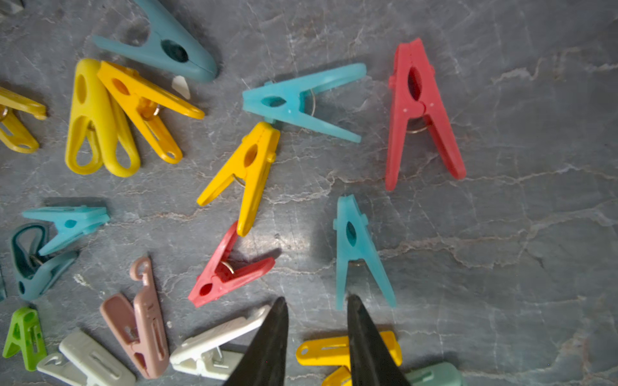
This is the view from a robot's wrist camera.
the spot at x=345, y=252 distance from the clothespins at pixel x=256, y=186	0.054m
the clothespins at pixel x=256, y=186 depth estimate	0.107m
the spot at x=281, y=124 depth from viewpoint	0.110m
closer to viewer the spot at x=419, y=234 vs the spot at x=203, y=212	the spot at x=419, y=234
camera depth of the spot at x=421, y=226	0.105m
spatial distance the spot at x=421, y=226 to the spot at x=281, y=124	0.083m
